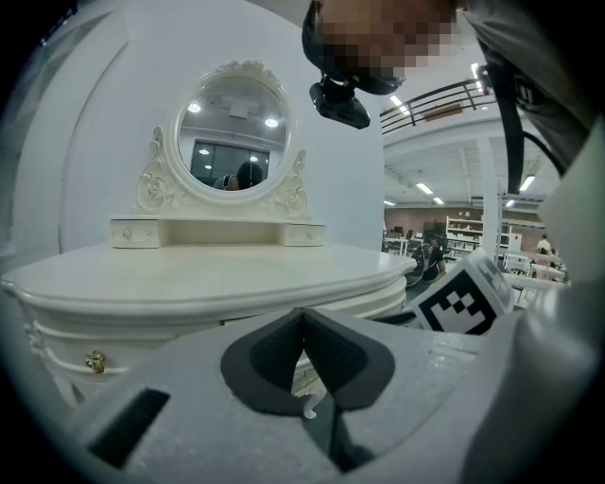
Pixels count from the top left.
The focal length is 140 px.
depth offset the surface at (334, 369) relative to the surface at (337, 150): -61.3 centimeters
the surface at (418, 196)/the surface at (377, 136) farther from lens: the surface at (418, 196)
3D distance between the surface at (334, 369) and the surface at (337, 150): 84.5 centimeters
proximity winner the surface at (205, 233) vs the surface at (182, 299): the surface at (182, 299)
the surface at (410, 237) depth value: 480.2 centimeters
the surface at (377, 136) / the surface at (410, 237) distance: 544.3 centimeters
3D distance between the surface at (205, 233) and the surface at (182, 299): 35.9 centimeters
